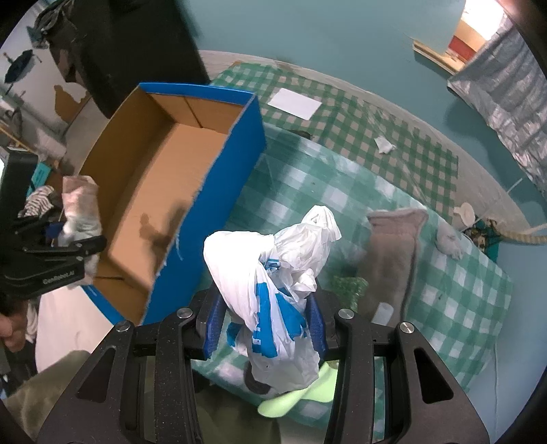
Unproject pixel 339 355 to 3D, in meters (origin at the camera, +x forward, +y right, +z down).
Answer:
(0.064, 0.028, 0.051)

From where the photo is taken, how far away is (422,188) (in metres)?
0.60

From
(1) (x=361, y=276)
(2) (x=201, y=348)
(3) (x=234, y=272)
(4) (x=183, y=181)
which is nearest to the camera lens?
(2) (x=201, y=348)

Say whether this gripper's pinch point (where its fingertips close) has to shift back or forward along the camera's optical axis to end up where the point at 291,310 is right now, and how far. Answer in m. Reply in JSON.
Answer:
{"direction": "back", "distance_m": 0.040}

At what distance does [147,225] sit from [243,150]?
19.8cm

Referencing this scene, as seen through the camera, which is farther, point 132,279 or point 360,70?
point 360,70

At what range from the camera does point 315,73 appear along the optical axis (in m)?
0.71

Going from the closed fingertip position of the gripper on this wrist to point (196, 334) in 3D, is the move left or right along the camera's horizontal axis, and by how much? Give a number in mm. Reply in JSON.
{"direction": "left", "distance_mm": 28}

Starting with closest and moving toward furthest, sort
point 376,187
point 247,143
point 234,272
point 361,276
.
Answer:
point 234,272, point 361,276, point 247,143, point 376,187

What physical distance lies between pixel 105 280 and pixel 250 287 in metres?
0.28

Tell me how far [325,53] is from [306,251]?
2.787 feet

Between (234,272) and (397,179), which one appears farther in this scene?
(397,179)

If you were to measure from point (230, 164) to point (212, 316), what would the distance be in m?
0.18

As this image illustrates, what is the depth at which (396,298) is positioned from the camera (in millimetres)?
199

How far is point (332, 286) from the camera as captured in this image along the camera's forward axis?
24.3 centimetres

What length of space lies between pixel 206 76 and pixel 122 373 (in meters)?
1.39

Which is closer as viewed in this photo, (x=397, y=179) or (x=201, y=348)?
(x=201, y=348)

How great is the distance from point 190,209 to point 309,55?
836 mm

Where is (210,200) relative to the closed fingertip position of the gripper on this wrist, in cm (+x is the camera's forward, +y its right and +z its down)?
(8.5, -5.8, -5.8)

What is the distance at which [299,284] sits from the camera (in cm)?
9.5

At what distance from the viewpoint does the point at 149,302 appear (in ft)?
0.54

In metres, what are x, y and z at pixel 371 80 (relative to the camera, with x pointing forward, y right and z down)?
(0.595, 0.407, -0.537)

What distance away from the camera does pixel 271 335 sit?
3.32 inches

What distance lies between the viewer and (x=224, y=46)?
2.509 ft

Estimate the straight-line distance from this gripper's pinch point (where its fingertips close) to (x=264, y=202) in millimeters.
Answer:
175

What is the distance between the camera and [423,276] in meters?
0.24

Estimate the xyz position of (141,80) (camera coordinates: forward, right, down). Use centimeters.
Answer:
(69.1, -57.2, -65.2)
